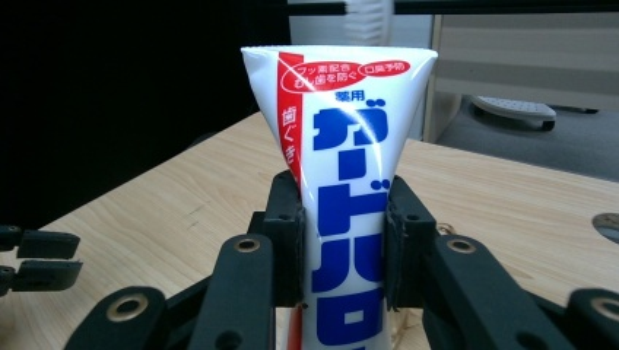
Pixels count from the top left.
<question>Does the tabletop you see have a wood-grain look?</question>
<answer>Yes, it does.</answer>
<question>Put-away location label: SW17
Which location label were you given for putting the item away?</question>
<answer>SW17</answer>
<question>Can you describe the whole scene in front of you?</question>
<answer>My black gripper fingers are holding a white tube with large blue Japanese lettering and red labels over a light wood tabletop. White bristles, like those of a brush, show just behind the top of the tube. Beyond the table there is a dark area on the left and a grey floor on the right.</answer>
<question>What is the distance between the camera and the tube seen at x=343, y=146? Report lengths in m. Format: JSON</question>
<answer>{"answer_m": 0.082}</answer>
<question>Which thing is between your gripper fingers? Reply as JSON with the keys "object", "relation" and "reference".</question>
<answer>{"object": "white tube with blue lettering", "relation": "between", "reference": "black gripper fingers"}</answer>
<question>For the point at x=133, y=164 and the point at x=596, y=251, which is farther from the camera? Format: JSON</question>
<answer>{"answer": "point at x=133, y=164"}</answer>
